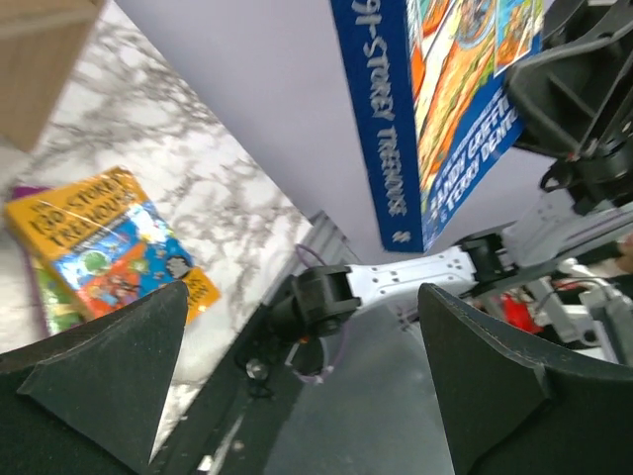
Scanning the photo from top to bottom, do you reach the orange-yellow book located at (95, 230) before the blue book located at (427, 61)? -> No.
Does nudging the blue book located at (427, 61) toward the right edge of the picture mean closing in on the orange-yellow book located at (95, 230) sideways? -> No.
For someone facing the lens head-on, which arm, left or right, would have to reach across their body to touch the blue book located at (427, 61)? -> Right.
